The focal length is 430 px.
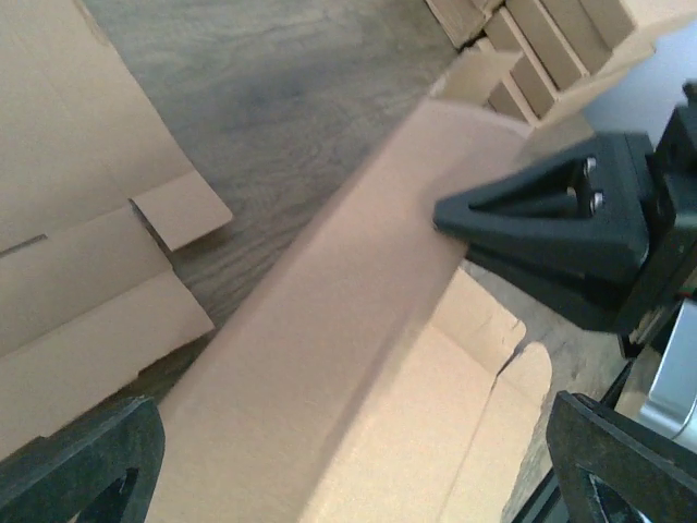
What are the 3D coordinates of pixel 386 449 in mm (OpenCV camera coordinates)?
(28, 156, 361)

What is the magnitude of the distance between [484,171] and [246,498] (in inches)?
6.85

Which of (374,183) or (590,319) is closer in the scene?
(590,319)

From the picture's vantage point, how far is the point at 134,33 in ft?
1.23

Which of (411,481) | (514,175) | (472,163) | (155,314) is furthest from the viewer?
(411,481)

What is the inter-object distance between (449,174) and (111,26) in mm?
344

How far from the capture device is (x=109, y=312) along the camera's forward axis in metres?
0.30

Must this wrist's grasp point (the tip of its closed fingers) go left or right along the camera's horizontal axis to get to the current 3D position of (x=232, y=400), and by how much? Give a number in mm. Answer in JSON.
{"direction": "left", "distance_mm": 41}

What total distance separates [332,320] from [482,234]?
0.231 feet

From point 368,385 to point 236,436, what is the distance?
0.05 meters

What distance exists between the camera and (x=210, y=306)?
0.33 meters

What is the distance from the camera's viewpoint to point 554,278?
177 millimetres

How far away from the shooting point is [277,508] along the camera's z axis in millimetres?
128

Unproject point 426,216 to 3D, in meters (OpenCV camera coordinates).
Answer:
(0.033, -0.022, 0.192)

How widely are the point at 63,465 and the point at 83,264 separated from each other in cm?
28.2

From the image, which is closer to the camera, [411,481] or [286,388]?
[286,388]

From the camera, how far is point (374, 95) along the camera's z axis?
472 mm

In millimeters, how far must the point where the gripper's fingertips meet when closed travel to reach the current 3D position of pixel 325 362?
60

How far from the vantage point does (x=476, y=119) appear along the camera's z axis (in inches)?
9.18

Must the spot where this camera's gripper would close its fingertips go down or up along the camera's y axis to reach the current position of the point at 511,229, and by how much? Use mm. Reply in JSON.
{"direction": "up", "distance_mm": 49}

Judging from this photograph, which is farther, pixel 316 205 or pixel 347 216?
pixel 316 205

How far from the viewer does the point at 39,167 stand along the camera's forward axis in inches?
12.14

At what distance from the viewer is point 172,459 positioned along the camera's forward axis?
0.435 feet

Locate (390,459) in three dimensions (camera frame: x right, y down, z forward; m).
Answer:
(0.032, 0.164, 0.360)

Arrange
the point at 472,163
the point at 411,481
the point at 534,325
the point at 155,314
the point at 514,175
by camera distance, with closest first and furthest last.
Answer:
the point at 514,175
the point at 472,163
the point at 155,314
the point at 411,481
the point at 534,325

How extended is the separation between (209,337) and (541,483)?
350 mm

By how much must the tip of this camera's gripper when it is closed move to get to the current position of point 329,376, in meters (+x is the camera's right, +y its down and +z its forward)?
(-0.009, 0.005, 0.056)
